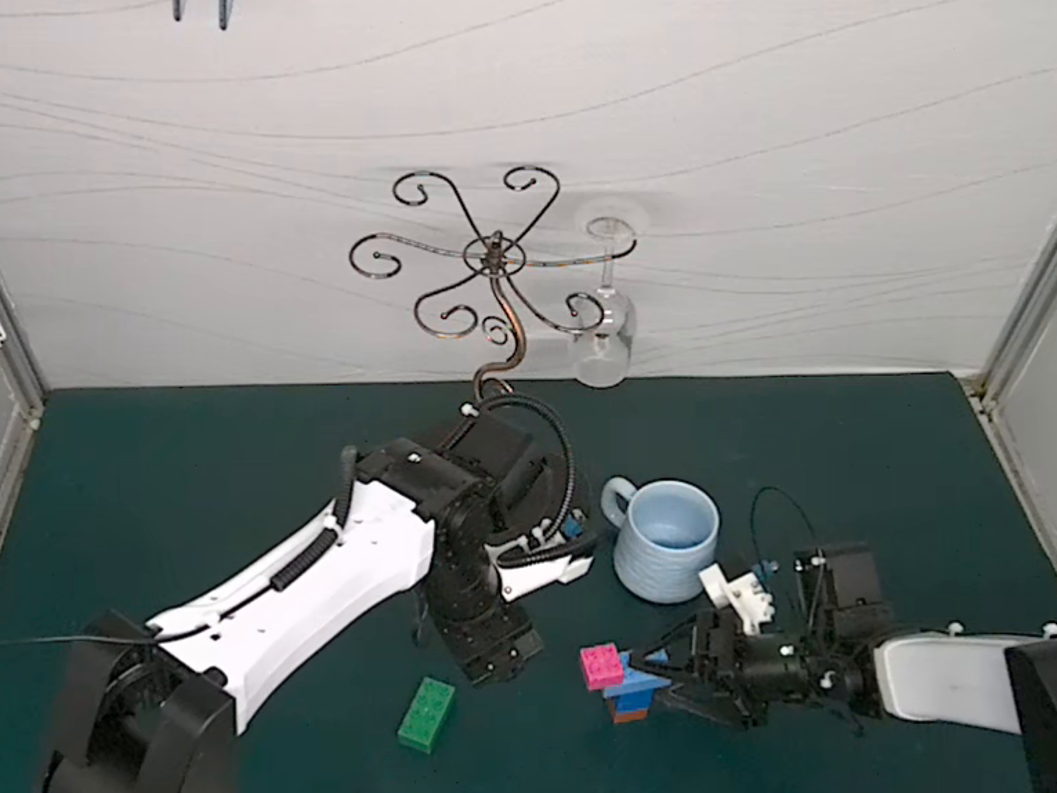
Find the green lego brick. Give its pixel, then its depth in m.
(423, 725), 0.942 m
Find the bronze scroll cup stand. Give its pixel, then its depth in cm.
(498, 260), 90.4 cm
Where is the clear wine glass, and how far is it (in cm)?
(604, 341), 101.5 cm
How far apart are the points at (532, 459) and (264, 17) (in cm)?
47.5
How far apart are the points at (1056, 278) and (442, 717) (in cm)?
83.2
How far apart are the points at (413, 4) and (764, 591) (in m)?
0.62
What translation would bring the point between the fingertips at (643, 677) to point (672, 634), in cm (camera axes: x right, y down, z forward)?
1.8, -4.6, -4.5
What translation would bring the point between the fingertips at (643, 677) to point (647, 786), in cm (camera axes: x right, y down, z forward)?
0.3, 9.9, -0.5
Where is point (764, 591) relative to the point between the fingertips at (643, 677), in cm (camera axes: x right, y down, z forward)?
11.1, -7.9, -0.2
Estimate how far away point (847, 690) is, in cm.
75.3
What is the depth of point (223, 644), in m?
0.52
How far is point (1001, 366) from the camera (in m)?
1.23
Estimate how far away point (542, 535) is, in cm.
78.9
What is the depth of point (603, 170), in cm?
99.0
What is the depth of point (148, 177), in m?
1.06
